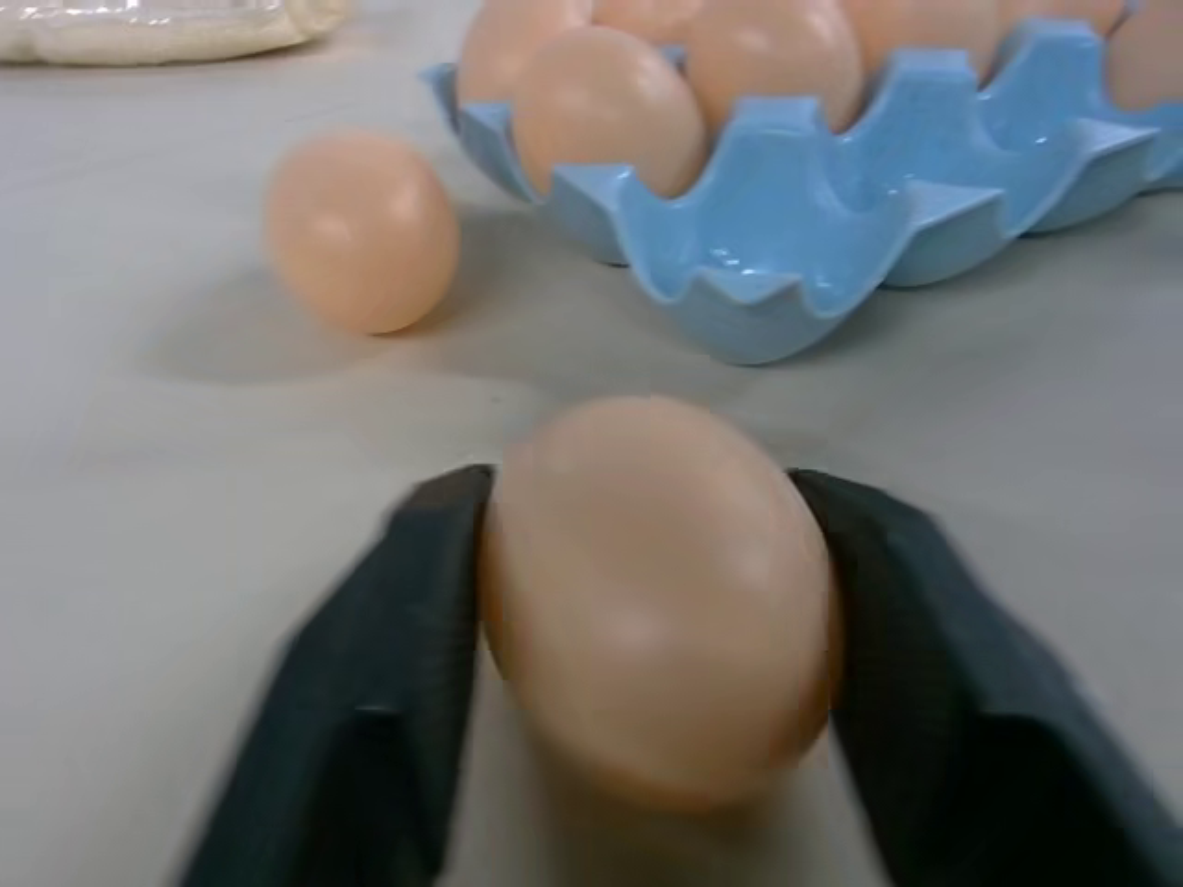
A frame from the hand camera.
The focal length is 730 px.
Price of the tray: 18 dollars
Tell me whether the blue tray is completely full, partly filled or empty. The blue tray is partly filled.
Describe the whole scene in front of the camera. A dark two-fingered gripper is holding a brown egg over a pale grey surface. Another brown egg sits loose on the surface, near a light blue egg tray with more eggs in it. Part of a pale item in clear wrapping is visible at the top left.
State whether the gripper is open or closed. The gripper is closed around an object.
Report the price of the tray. 18 dollars
For a two-finger grasp, how wide is the egg near 646,590? Answer in a sentence. I'd say 37 millimetres.
